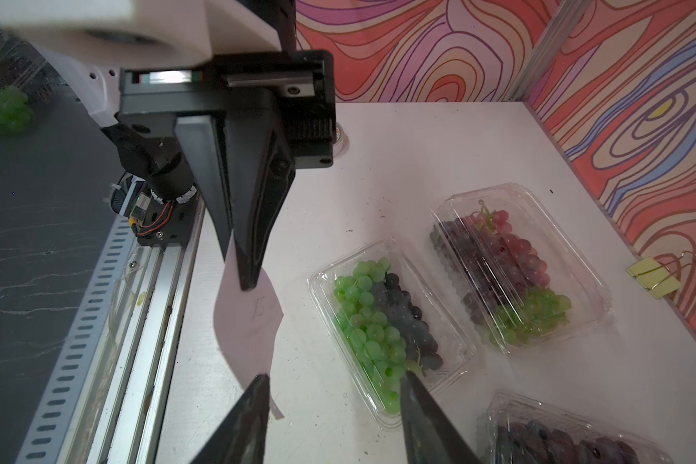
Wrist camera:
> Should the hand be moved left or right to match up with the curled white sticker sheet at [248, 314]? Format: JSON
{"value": "left"}
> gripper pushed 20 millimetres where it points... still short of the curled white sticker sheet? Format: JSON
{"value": true}
